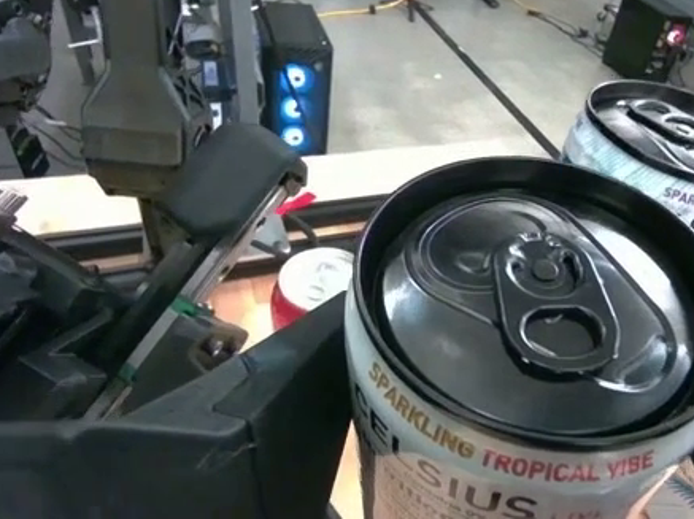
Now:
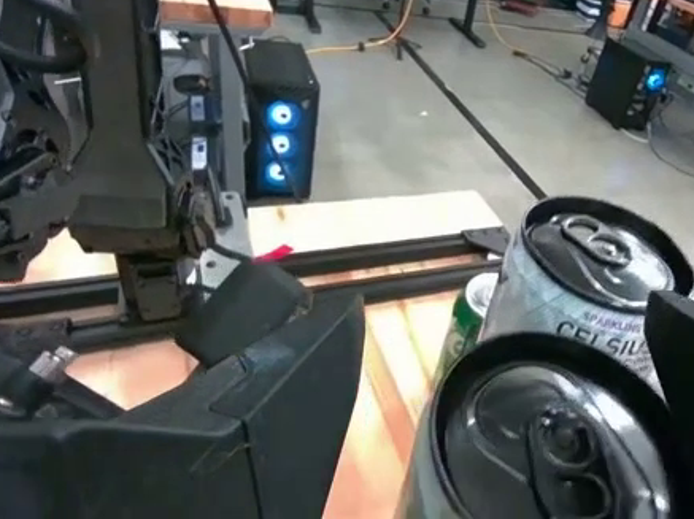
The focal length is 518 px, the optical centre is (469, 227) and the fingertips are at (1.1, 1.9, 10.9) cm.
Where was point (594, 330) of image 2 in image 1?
[676, 209]
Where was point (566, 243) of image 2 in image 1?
[637, 123]
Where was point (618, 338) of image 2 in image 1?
out of view
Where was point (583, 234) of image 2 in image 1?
[655, 115]
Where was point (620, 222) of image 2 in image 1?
[690, 109]
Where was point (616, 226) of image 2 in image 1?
[690, 111]
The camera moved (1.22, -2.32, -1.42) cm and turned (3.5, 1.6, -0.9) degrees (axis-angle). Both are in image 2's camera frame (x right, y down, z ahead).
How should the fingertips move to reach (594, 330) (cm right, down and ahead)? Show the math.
Same point in image 1: (676, 209)
Lens distortion: small
With the camera's turn undone = (676, 209) rotated by (-3.5, -1.6, 0.9) degrees = (659, 244)
Disparity in y = 244 − 330 = -86 px
Pixels from centre = 244 − 227 = 17 px
Depth = (focal length × move down − pixels from centre × move ahead) ÷ disparity = (518 × (-2.32) − 17 × (-1.42)) ÷ (-86) = (-1201.76 − (-24.14)) ÷ (-86) = -1177.62 ÷ (-86) = 13.7 cm
Right of the camera = (x − centre x) × depth ÷ focal length = (594 − 469) × 13.7 ÷ 518 = 3.3 cm
Down from the camera = (y − centre y) × depth ÷ focal length = (330 − 227) × 13.7 ÷ 518 = 2.7 cm
From the fingertips = (right, down, depth) − fingertips = (3.3, 2.7, 13.7) − (1.1, 1.9, 10.9) = (2.2, 0.8, 2.8) cm
Between the fingers? no
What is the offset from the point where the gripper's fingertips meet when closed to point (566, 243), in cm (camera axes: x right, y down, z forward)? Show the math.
Same point in image 1: (637, 123)
Lens distortion: small
With the camera's turn undone = (637, 123) rotated by (-3.5, -1.6, 0.9) degrees = (621, 159)
Disparity in y = 159 − 243 = -84 px
Pixels from centre = 159 − 227 = -68 px
Depth = (focal length × move down − pixels from centre × move ahead) ÷ disparity = (518 × (-2.32) − (-68) × (-1.42)) ÷ (-84) = (-1201.76 − 96.56) ÷ (-84) = -1298.32 ÷ (-84) = 15.5 cm
Right of the camera = (x − centre x) × depth ÷ focal length = (566 − 469) × 15.5 ÷ 518 = 2.9 cm
Down from the camera = (y − centre y) × depth ÷ focal length = (243 − 227) × 15.5 ÷ 518 = 0.5 cm
From the fingertips = (right, down, depth) − fingertips = (2.9, 0.5, 15.5) − (1.1, 1.9, 10.9) = (1.8, -1.4, 4.6) cm
Between the fingers? no
